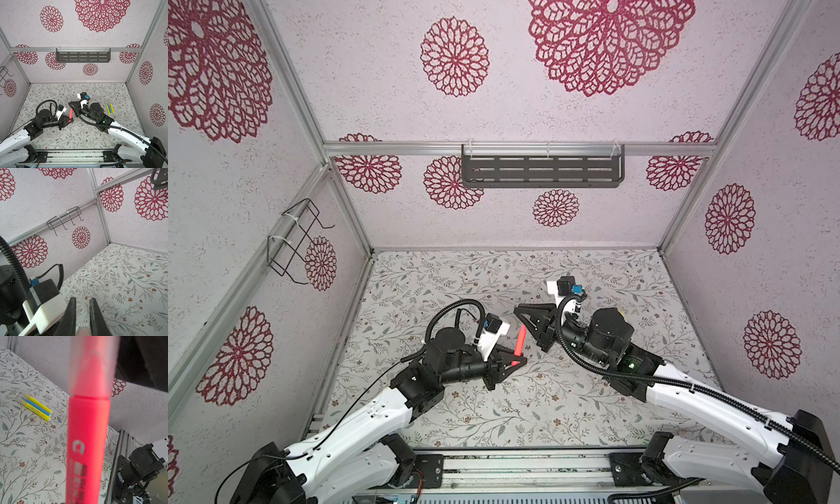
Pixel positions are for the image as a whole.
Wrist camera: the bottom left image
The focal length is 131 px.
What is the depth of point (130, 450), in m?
0.622
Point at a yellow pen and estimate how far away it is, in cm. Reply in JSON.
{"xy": [34, 399], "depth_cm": 49.9}
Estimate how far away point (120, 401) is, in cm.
65.9
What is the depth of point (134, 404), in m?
0.642
